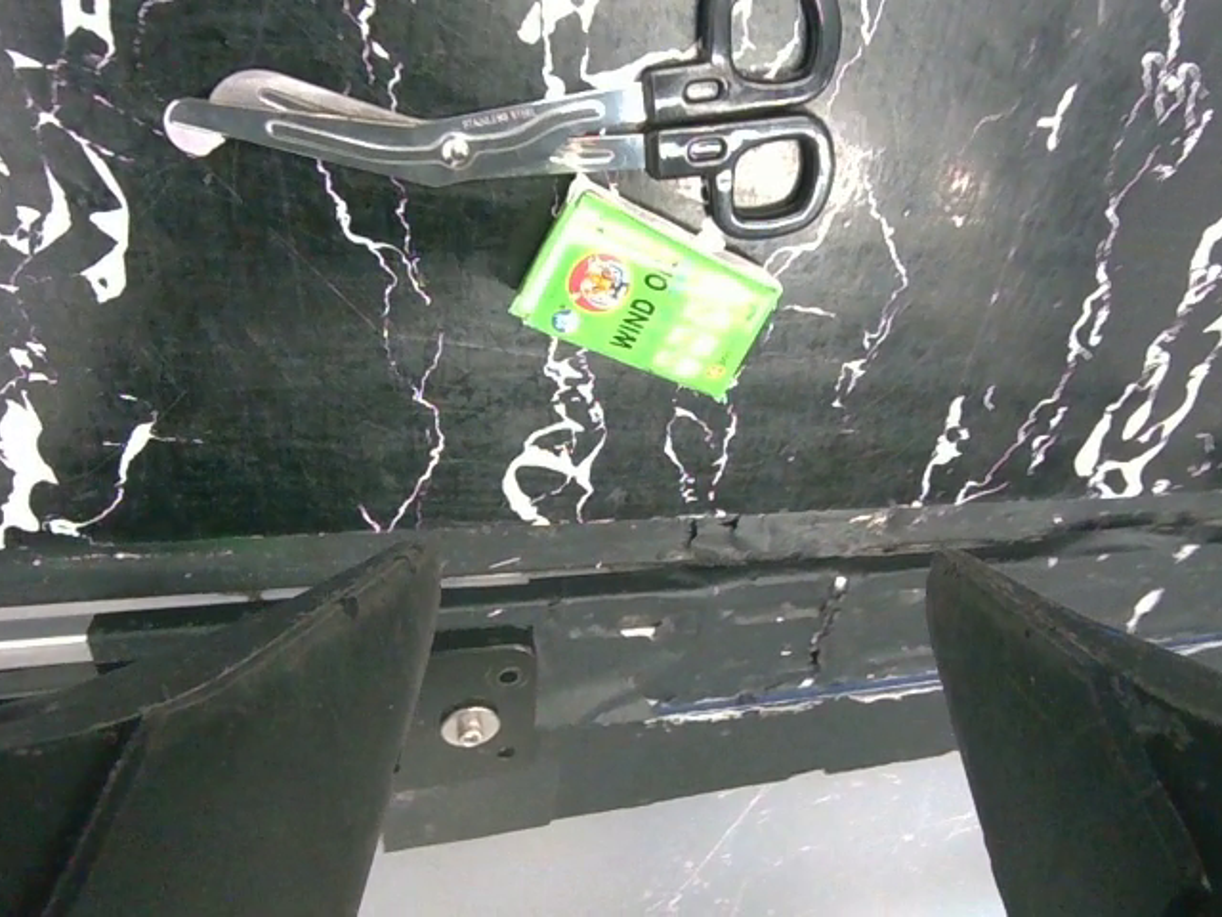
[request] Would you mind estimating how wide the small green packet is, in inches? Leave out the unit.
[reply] 1.4
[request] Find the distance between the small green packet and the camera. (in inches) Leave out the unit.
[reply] 7.7
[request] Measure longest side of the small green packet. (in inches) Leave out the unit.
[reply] 2.3
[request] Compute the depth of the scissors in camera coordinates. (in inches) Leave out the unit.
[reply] 7.6
